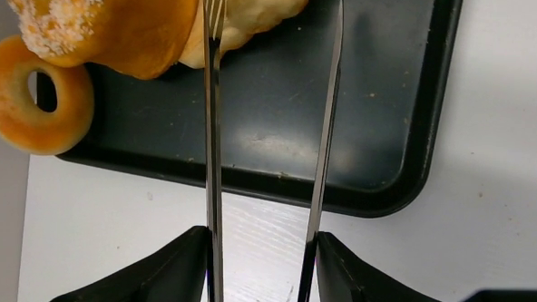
Which side of the gripper, left or right, faces toward the bun at [102, 17] in the camera image?
Answer:
left
Which way should a virtual pan shift the view, left or right, so that the bun at [102, 17] drifts toward the edge?
Answer:
right
From the camera's view, if a tape measure were pulled out from the doughnut at [35, 107] to reach the gripper, which way would it extend, left or right?
Answer:
right
